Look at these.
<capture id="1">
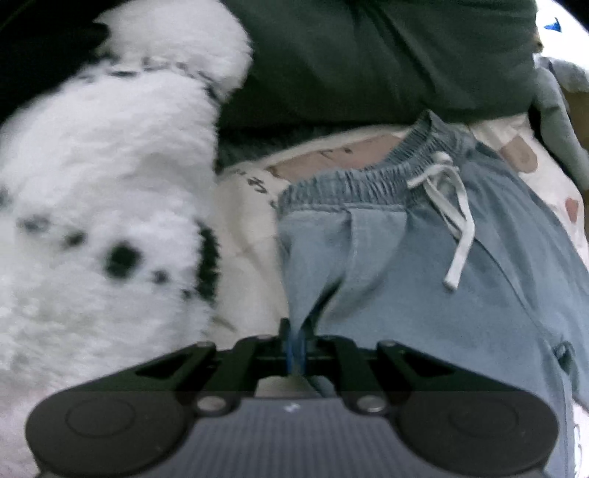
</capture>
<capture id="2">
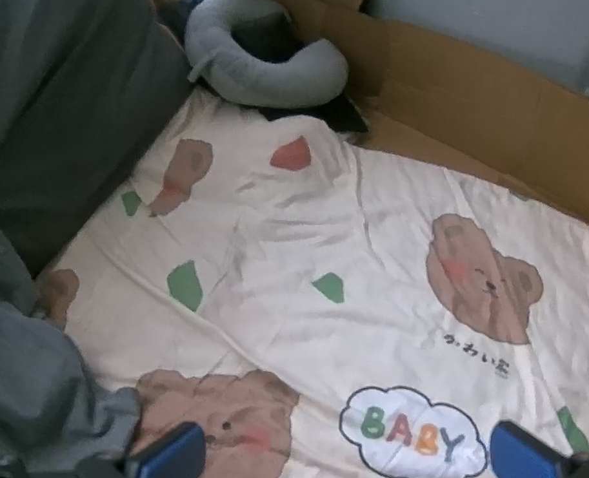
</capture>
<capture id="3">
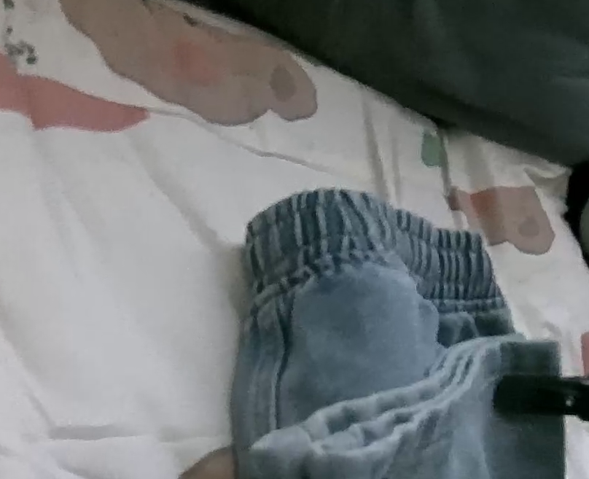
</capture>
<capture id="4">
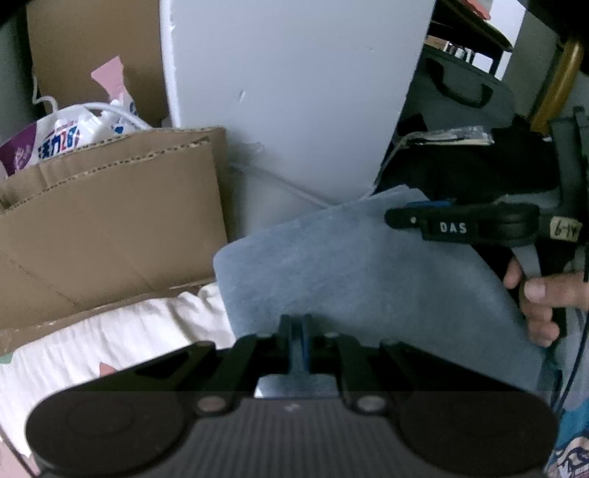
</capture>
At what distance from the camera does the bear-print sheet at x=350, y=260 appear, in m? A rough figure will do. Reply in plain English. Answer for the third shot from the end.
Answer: 0.64 meters from the camera.
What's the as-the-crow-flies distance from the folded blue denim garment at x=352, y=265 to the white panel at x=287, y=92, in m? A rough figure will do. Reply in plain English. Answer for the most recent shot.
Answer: Estimated: 0.14 meters.
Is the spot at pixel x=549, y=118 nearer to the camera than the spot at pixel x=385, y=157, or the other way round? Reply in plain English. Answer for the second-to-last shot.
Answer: The spot at pixel x=385, y=157, I think.
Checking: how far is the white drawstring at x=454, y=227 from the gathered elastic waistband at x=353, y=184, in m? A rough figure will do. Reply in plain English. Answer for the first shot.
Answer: 0.13 meters or so.
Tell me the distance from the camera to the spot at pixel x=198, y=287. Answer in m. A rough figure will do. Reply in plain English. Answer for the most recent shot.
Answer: Roughly 0.30 meters.
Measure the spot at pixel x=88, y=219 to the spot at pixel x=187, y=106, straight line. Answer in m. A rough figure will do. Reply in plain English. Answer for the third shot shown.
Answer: About 0.10 meters apart.
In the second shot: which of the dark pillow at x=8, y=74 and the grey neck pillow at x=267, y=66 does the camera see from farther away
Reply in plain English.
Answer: The more distant is the grey neck pillow.
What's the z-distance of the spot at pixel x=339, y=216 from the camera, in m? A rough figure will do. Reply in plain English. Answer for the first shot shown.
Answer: The spot at pixel x=339, y=216 sits about 0.19 meters away.
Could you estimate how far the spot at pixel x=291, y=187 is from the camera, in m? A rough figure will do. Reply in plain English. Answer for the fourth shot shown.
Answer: 0.27 meters or so.
